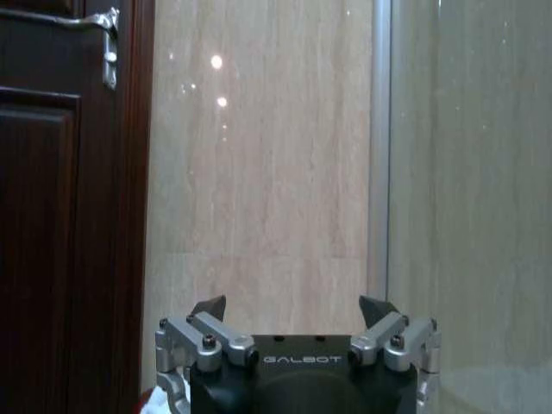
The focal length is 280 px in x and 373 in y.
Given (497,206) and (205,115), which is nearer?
(497,206)

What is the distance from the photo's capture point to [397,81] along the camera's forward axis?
2.086 feet

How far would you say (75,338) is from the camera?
25.39 inches

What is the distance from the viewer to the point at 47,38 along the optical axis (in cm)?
65.0

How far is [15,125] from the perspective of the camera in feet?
2.080

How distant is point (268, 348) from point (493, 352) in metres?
0.393

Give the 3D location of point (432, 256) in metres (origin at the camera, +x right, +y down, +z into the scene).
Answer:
(0.276, 0.063, 0.498)

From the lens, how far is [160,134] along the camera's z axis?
59.7 centimetres

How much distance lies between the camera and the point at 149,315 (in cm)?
58.1

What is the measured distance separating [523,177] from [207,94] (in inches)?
22.24

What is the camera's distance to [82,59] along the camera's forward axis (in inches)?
26.04

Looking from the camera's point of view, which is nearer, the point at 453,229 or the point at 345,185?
the point at 453,229

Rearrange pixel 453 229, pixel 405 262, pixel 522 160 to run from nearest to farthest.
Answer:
pixel 522 160
pixel 453 229
pixel 405 262

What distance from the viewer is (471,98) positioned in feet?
1.415

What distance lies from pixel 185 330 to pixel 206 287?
48.4 cm

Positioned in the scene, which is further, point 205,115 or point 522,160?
point 205,115

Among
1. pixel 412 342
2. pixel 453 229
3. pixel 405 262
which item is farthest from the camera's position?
pixel 405 262

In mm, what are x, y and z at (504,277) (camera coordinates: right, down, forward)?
(299, 67, 366)

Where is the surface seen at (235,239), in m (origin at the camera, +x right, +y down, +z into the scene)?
(-0.098, 0.049, 0.621)

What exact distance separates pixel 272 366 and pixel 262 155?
535 mm

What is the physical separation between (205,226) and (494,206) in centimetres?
51.5

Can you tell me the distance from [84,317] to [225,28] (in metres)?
0.605

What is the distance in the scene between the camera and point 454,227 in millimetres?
453
